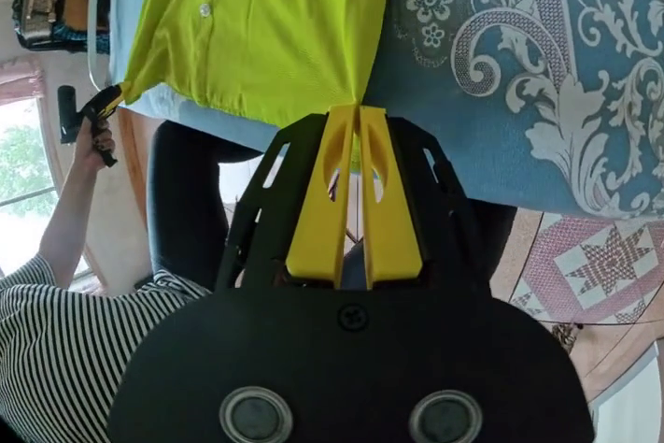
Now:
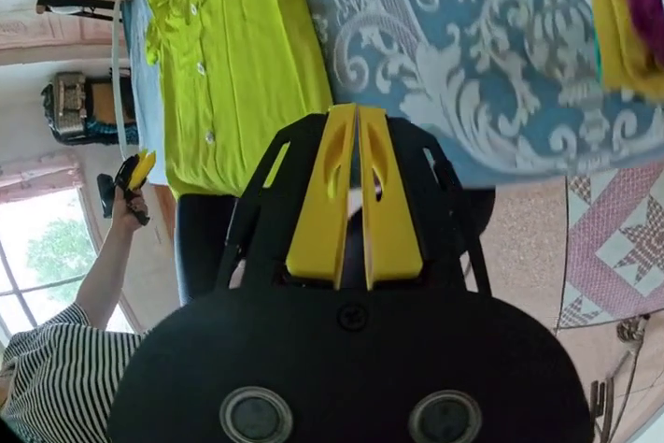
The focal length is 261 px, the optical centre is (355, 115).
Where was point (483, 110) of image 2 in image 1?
[601, 162]
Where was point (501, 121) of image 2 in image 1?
[610, 176]
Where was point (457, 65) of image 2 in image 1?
[596, 113]
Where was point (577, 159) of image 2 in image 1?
[638, 215]
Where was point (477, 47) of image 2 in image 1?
[617, 103]
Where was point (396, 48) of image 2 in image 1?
[541, 68]
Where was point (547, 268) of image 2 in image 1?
[508, 261]
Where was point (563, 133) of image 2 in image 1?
[644, 197]
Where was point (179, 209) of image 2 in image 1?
[155, 147]
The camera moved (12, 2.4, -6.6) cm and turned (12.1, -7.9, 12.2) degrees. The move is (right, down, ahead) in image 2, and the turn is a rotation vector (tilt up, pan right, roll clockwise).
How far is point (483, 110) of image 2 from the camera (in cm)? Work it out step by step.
In image 1: (601, 162)
Lens distortion: too large to triangulate
Depth by eye ≈ 17.8 cm
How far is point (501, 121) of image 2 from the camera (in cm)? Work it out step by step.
In image 1: (610, 176)
Lens distortion: too large to triangulate
Depth by eye ≈ 17.2 cm
